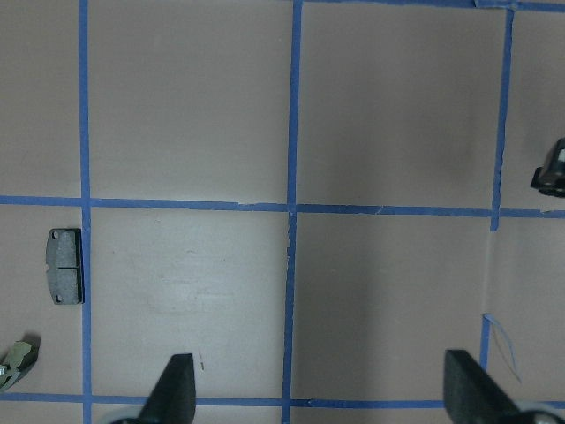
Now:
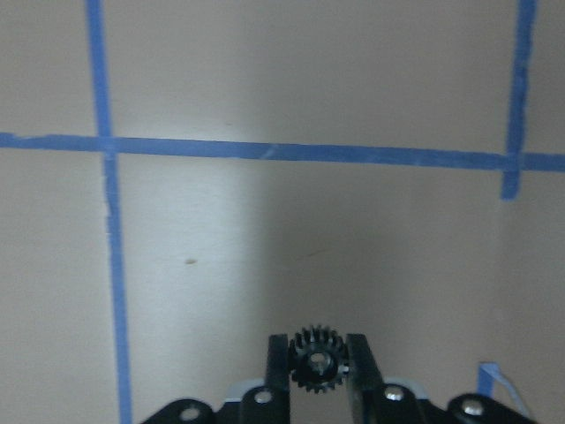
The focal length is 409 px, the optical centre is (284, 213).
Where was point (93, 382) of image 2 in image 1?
[220, 362]
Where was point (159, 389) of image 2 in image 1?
[265, 359]
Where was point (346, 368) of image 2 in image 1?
on the gripper
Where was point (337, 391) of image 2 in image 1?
on the gripper
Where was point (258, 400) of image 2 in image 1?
on the gripper
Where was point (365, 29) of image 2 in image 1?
[377, 147]
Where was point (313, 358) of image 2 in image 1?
on the gripper
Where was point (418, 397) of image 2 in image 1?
on the gripper
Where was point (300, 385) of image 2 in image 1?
on the gripper
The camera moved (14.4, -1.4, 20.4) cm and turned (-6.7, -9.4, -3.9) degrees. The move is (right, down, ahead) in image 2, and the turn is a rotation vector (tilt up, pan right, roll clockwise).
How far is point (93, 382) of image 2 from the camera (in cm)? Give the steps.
Same point in image 1: (220, 362)
Lens distortion: small
Without the rotation = (220, 362) rotated by (6.7, 9.4, 3.9) degrees = (281, 306)
Parallax in x = 281 - 93 = 188 px
Pixels from centre = 281 - 284 = -3 px
Depth = (focal length * move right - pixels from centre * move ahead) / parallax = (409 * 14.4 - (-3) * 20.4) / 188 = (5889.6 - (-61.2)) / 188 = 5950.8 / 188 = 31.7 cm
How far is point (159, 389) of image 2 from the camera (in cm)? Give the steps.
Same point in image 1: (265, 359)
Lens distortion: small
Without the rotation = (265, 359) rotated by (6.7, 9.4, 3.9) degrees = (324, 308)
Parallax in x = 324 - 159 = 165 px
Pixels from centre = 324 - 284 = 40 px
Depth = (focal length * move right - pixels from centre * move ahead) / parallax = (409 * 14.4 - 40 * 20.4) / 165 = (5889.6 - 816) / 165 = 5073.6 / 165 = 30.7 cm
